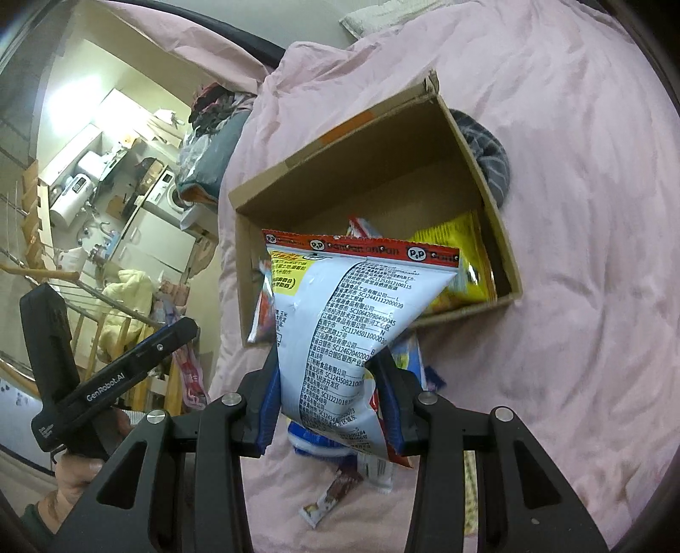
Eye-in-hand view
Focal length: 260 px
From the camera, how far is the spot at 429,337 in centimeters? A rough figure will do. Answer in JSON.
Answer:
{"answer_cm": 24}
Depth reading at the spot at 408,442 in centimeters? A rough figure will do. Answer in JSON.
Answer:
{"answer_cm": 6}
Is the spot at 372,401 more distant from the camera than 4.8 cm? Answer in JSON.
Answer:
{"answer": true}
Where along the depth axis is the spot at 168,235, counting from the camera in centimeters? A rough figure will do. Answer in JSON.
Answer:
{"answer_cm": 234}
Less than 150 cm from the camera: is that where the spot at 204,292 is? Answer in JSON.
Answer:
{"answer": false}
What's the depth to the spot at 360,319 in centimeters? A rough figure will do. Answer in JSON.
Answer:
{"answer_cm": 9}
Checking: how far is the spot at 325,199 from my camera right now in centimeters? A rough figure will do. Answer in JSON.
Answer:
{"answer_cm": 33}
